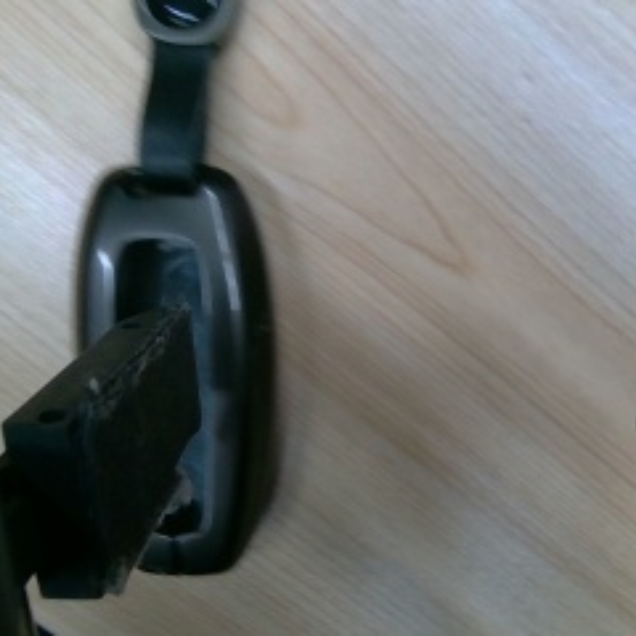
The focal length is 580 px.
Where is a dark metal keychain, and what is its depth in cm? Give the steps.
Location: (173, 245)
Edge pixels: (83, 287), (266, 287)
Apparent size = 266 - 83 = 183 px
Actual size: about 3.6 cm
Depth = focal length * actual size / apparent size = 580 * 3.6 / 183 = 11.4 cm
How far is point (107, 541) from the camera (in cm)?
6.6
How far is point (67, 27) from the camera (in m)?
0.12
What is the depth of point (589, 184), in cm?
12.6
